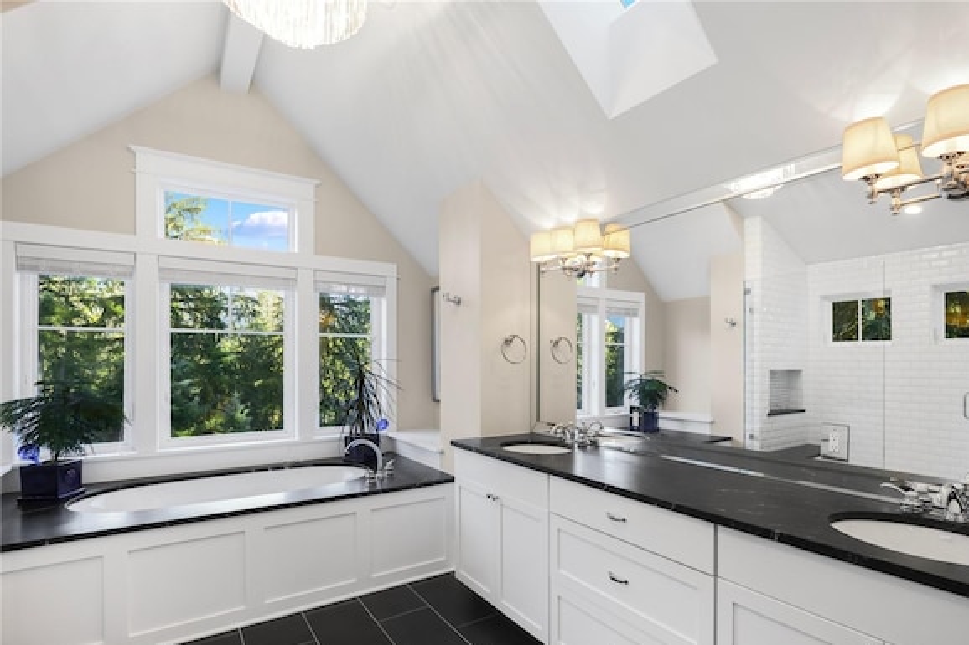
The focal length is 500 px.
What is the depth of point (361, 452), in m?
3.819
